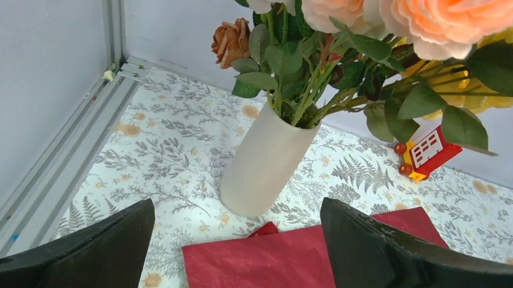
Along the gripper's pointing direction, would the paper seen at (261, 284) lie beyond a 30 mm advance?
yes
What lateral offset separates the paper seen at (261, 284) from the gripper's fingertips?
31 mm right
Work out how far the vase is from the camera's viewpoint.
around 363 mm
Is the vase to the gripper's left or to its right?
right
